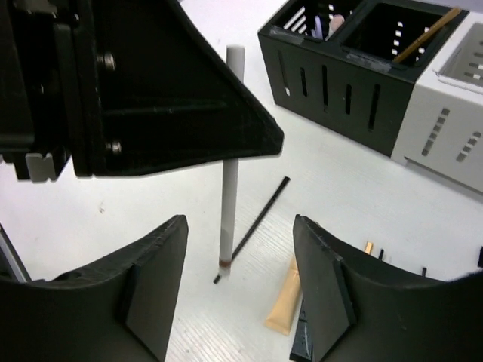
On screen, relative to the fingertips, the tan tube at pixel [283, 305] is lower.
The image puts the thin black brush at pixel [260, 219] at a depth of 37.7 centimetres.
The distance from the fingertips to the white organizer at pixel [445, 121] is 23.9 centimetres.
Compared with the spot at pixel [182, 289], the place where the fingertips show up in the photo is higher.
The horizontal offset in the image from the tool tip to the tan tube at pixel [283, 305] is 4.7 centimetres right.
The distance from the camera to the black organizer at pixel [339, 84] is 32.7 centimetres.
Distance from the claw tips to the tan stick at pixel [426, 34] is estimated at 29.3 centimetres.
